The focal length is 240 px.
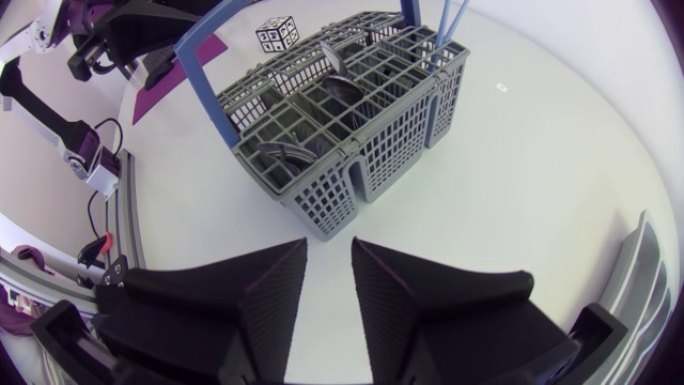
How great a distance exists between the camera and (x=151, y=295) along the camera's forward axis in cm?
3.6

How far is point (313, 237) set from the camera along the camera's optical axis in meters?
0.252

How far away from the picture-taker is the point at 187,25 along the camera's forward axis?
0.117 m

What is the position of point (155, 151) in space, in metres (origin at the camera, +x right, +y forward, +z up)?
(-0.362, 0.401, 0.059)

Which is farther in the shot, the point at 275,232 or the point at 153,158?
the point at 153,158

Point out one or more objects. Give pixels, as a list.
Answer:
- basket (353, 128)

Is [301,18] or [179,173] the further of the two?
[301,18]

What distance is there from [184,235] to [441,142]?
0.362 meters

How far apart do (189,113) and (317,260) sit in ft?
1.322

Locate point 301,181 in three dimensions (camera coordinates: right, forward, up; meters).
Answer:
(-0.019, 0.153, -0.001)

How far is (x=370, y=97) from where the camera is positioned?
0.576ft

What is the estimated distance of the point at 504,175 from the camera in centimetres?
23.6

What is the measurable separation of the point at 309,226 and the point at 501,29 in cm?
60.1

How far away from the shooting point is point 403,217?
0.794ft

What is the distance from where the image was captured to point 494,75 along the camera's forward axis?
0.314 meters

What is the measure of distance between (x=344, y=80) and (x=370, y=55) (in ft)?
0.145

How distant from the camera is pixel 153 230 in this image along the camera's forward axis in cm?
30.5
